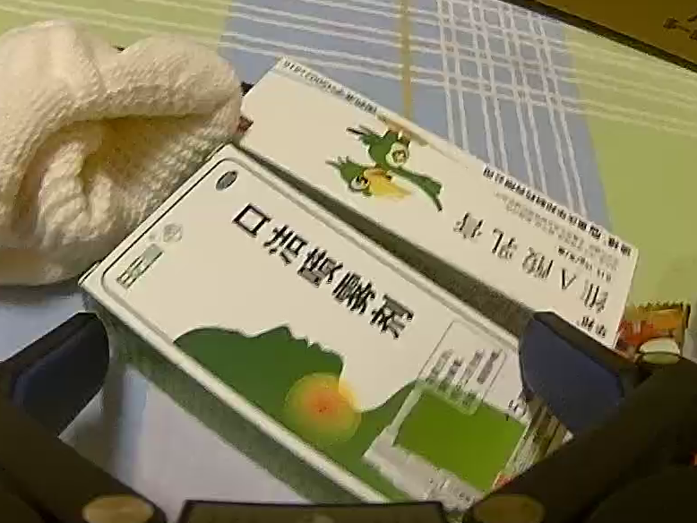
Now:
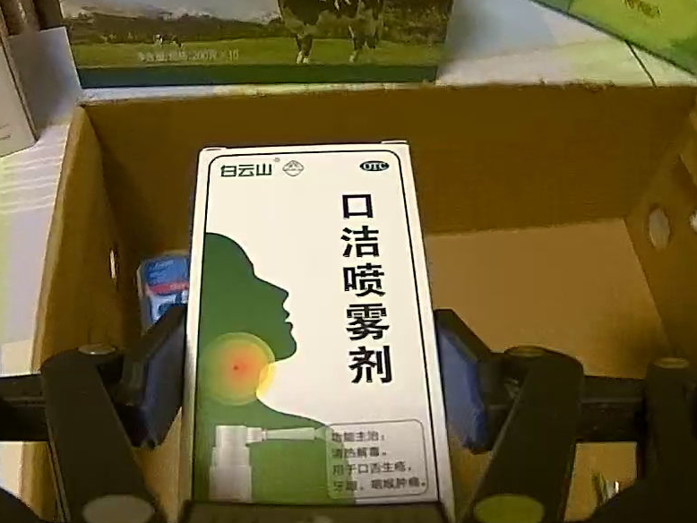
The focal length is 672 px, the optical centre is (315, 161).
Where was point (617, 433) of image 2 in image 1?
on the gripper
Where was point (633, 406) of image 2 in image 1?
on the gripper
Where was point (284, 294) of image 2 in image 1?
out of view
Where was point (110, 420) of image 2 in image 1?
on the gripper
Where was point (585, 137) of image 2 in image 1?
out of view
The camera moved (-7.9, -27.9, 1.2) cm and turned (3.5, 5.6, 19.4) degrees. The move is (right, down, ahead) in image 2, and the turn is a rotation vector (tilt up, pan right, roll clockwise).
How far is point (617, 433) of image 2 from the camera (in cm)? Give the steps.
Same point in image 1: it moves with the camera, so can't triangulate
Depth by eye ≈ 8.8 cm
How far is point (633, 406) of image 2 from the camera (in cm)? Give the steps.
Same point in image 1: it moves with the camera, so can't triangulate
Depth by eye ≈ 8.7 cm
